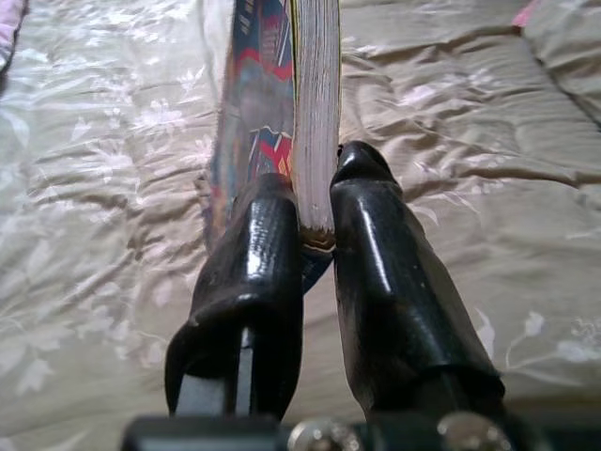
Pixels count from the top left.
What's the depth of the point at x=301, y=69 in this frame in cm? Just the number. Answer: 8.0
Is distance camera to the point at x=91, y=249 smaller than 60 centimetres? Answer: Yes
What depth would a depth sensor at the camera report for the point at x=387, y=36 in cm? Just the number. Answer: 73.0
